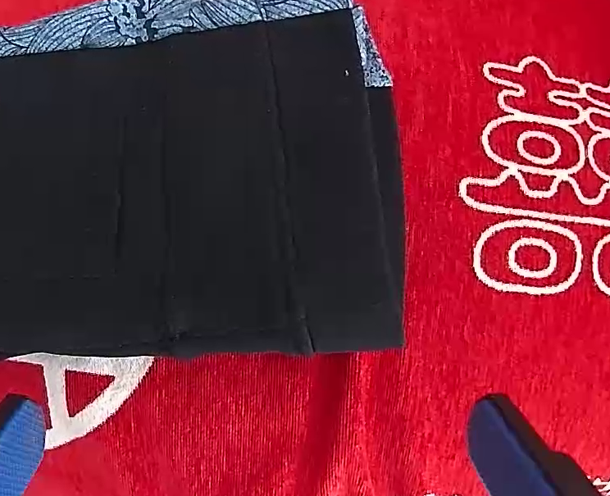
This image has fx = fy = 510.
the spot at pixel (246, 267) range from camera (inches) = 9
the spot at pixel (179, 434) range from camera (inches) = 11
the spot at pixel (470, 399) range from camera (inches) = 11
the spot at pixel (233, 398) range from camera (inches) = 11
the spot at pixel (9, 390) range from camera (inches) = 11
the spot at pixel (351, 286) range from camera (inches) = 9
